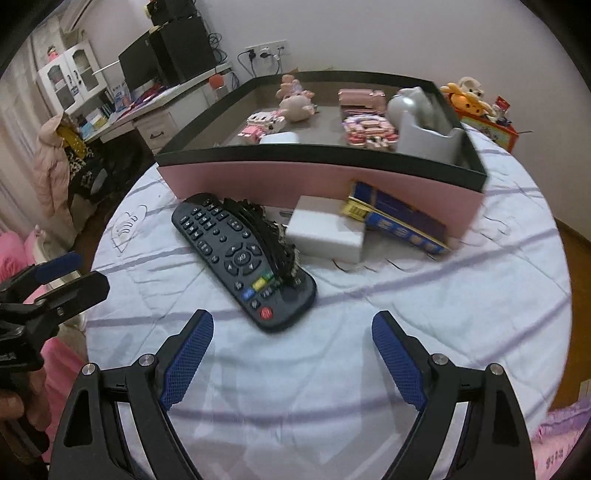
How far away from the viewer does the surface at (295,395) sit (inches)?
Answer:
4.2 in.
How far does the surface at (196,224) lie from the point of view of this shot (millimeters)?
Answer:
174 mm.
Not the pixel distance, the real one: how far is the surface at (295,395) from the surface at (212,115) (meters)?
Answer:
0.304 m.
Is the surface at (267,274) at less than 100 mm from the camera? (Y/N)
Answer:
N.
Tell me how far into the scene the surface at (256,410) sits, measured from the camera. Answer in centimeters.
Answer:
10.4 cm.
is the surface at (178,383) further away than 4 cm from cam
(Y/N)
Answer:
Y.
